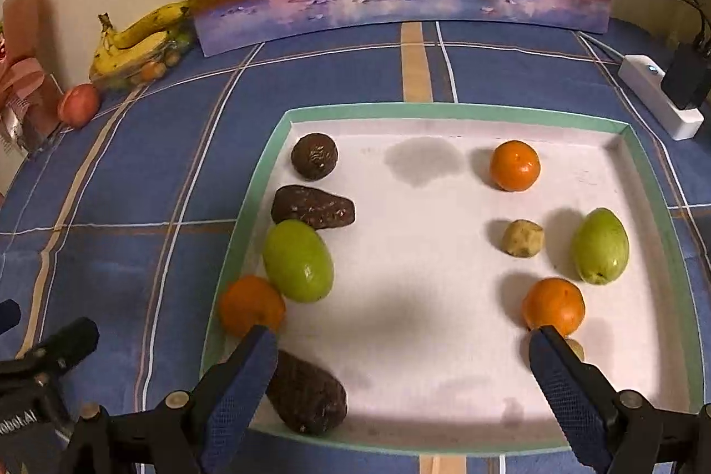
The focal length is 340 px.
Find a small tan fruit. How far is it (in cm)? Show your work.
Pixel: (522, 238)
Opposite edges: (517, 257), (529, 221)
Size in the image = sqrt((529 - 517)**2 + (257 - 221)**2) = 38 px
Real size ~ 2.3 cm
Depth = focal length * real size / size in the image = 340 * 2.3 / 38 = 20.6 cm
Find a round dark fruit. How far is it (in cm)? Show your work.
Pixel: (314, 156)
Opposite edges: (297, 173), (332, 139)
Size in the image = sqrt((332 - 297)**2 + (173 - 139)**2) = 49 px
Real size ~ 3.5 cm
Depth = focal length * real size / size in the image = 340 * 3.5 / 49 = 24.3 cm
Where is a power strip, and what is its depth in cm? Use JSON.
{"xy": [661, 102], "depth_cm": 26.4}
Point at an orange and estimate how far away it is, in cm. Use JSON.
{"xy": [554, 306], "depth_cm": 16.3}
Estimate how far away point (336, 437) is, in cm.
16.2
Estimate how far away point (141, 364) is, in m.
0.18
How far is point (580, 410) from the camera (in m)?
0.07
